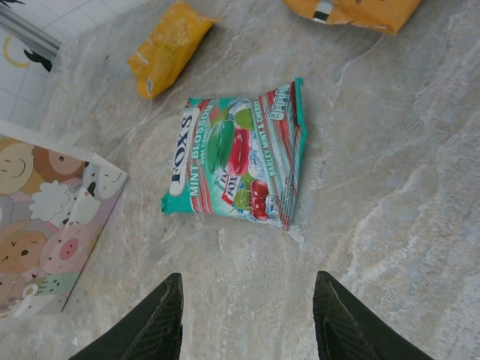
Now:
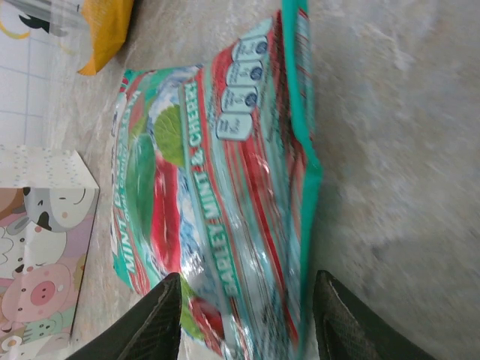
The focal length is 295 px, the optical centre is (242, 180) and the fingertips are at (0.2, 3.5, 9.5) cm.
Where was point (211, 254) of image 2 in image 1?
[264, 161]
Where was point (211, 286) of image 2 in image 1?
[263, 174]
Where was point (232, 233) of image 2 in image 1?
[274, 153]
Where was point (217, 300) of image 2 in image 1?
[265, 179]
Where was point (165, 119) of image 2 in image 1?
[242, 113]
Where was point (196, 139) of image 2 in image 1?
[260, 120]
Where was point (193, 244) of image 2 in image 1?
[256, 158]
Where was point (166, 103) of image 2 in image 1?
[243, 107]
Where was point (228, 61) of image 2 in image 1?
[273, 94]
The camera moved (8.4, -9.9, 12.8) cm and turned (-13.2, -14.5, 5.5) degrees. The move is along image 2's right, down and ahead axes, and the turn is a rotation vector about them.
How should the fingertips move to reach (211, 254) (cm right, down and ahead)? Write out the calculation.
Same point in image 1: (264, 161)
Lens distortion: small
With the camera's turn undone = (264, 161) rotated by (13.2, 14.5, -5.5) degrees = (340, 81)
Parallax in y = 81 − 254 = -173 px
Pixels from centre = 81 − 180 = -99 px
Depth = (focal length × move down − pixels from centre × move ahead) ÷ parallax = (295 × (-9.9) − (-99) × 12.8) ÷ (-173) = (-2920.5 − (-1267.2)) ÷ (-173) = -1653.3 ÷ (-173) = 9.6 cm
Right of the camera = (x − centre x) × depth ÷ focal length = (211 − 242) × 9.6 ÷ 295 = -1.0 cm
Down from the camera = (y − centre y) × depth ÷ focal length = (254 − 180) × 9.6 ÷ 295 = 2.4 cm
Offset = (right, down, depth) − fingertips = (-1.0, 2.4, 9.6) − (0.2, 3.5, 9.5) = (-1.2, -1.1, 0.1) cm
Between the fingers? yes
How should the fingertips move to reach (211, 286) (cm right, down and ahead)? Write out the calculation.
Same point in image 1: (263, 174)
Lens distortion: small
With the camera's turn undone = (263, 174) rotated by (13.2, 14.5, -5.5) degrees = (339, 96)
Parallax in y = 96 − 286 = -190 px
Pixels from centre = 96 − 180 = -84 px
Depth = (focal length × move down − pixels from centre × move ahead) ÷ parallax = (295 × (-9.9) − (-84) × 12.8) ÷ (-190) = (-2920.5 − (-1075.2)) ÷ (-190) = -1845.3 ÷ (-190) = 9.7 cm
Right of the camera = (x − centre x) × depth ÷ focal length = (211 − 242) × 9.7 ÷ 295 = -1.0 cm
Down from the camera = (y − centre y) × depth ÷ focal length = (286 − 180) × 9.7 ÷ 295 = 3.5 cm
Offset = (right, down, depth) − fingertips = (-1.0, 3.5, 9.7) − (0.2, 3.5, 9.5) = (-1.2, 0.0, 0.2) cm
Between the fingers? yes
